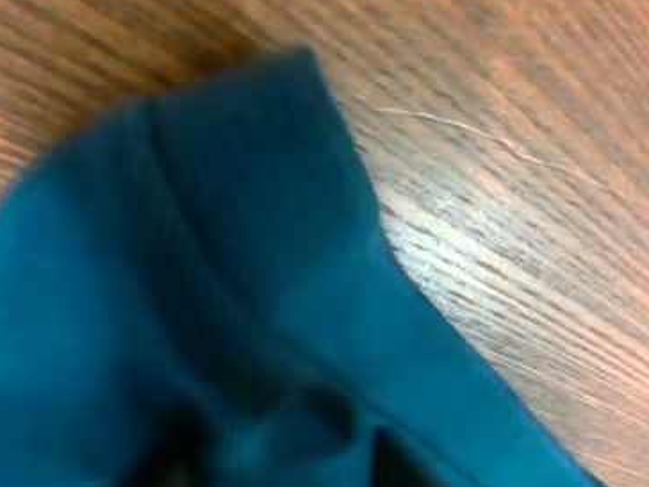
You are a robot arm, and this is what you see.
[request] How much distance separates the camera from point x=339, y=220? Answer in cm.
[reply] 8.3 cm
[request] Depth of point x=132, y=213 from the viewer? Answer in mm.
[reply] 69 mm
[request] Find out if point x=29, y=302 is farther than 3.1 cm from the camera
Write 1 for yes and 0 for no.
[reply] 1
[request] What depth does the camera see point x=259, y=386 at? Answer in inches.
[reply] 3.4 in
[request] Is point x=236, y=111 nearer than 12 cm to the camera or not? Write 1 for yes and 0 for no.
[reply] 1
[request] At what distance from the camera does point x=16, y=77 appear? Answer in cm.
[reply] 6.1 cm
